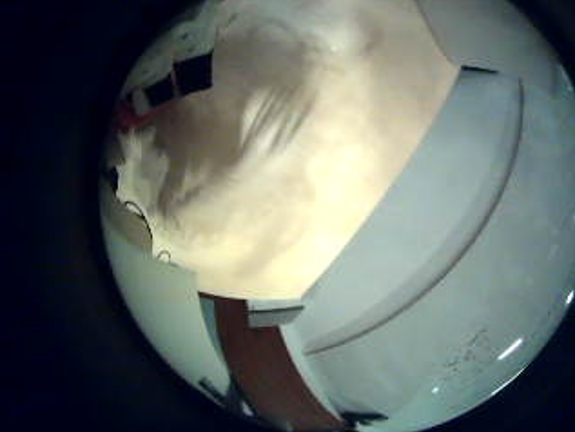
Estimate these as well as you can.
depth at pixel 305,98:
0.084 m
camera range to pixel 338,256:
0.797 m
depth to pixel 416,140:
0.107 m
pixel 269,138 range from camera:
0.104 m
